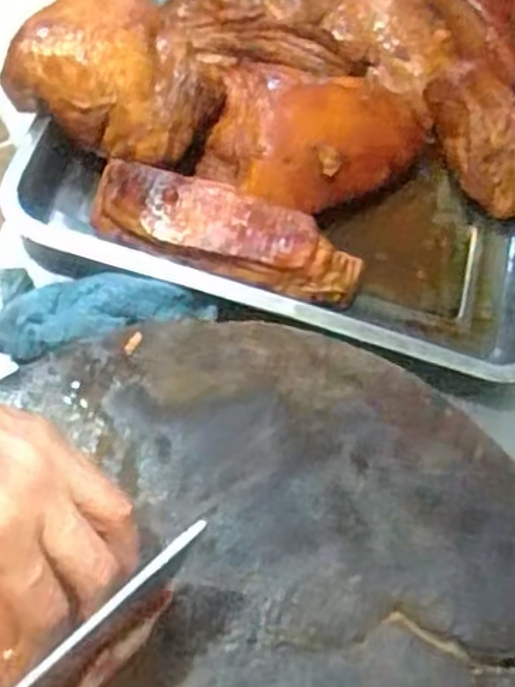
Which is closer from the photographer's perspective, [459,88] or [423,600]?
[423,600]

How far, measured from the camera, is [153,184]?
592 mm

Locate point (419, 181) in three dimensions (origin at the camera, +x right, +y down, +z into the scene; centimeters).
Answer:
(12.5, -12.5, 65.4)

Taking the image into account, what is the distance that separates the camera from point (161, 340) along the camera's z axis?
51.8 centimetres

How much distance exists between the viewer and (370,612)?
0.48m

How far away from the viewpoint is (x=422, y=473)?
503 millimetres

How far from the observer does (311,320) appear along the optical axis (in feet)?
1.85

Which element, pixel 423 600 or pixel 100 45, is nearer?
pixel 423 600

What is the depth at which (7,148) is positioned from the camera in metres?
1.53

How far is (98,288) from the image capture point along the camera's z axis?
561mm

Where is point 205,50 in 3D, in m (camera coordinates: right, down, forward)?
(-0.042, -0.236, 0.666)

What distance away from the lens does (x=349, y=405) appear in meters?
0.51

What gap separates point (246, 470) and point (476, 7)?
425 millimetres

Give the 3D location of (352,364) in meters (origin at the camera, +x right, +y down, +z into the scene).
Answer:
(0.056, 0.012, 0.517)

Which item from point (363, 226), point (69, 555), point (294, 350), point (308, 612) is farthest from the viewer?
point (363, 226)

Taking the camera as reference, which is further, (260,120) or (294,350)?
(260,120)

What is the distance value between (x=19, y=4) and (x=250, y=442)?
1.39 m

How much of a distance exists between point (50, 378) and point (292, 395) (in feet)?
0.47

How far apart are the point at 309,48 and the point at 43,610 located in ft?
1.45

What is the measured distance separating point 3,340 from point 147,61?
23.4 cm

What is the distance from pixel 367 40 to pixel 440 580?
1.388 ft

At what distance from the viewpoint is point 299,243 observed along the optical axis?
588mm

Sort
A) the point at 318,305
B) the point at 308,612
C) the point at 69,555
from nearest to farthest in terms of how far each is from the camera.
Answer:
the point at 69,555 → the point at 308,612 → the point at 318,305
